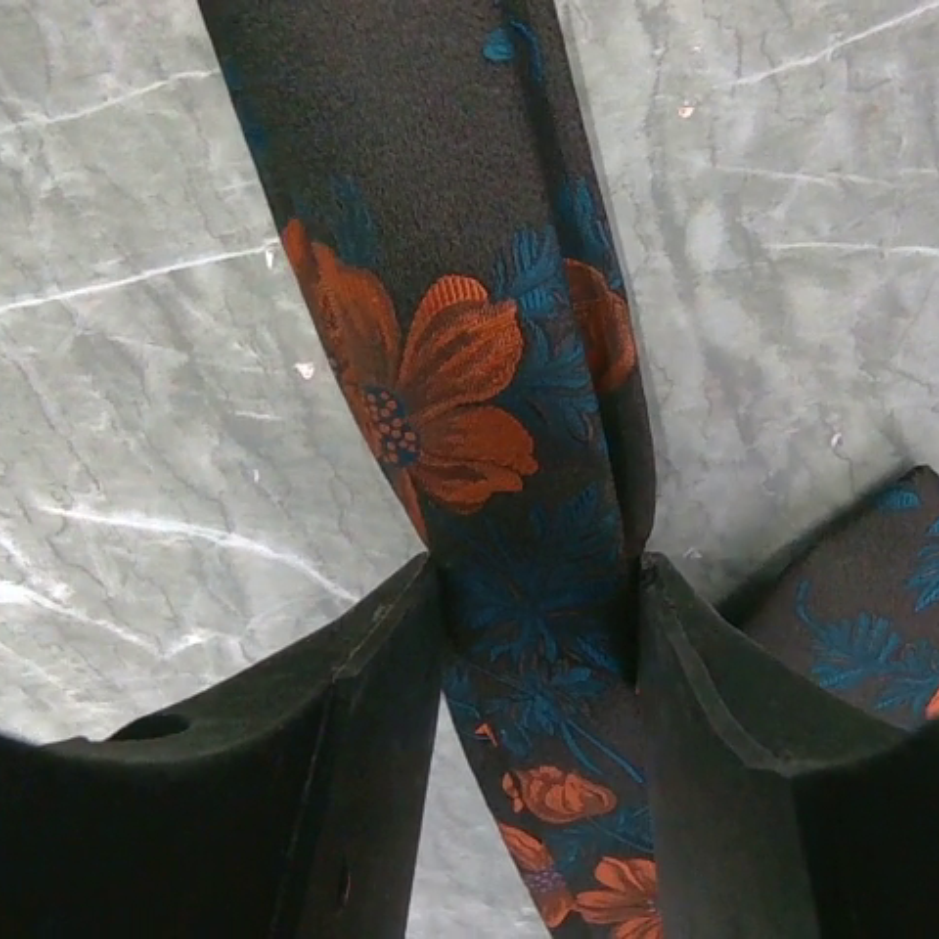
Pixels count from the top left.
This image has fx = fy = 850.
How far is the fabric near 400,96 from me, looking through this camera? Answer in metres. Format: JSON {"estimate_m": 0.106}
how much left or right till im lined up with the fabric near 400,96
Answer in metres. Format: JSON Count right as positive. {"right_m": -0.016}
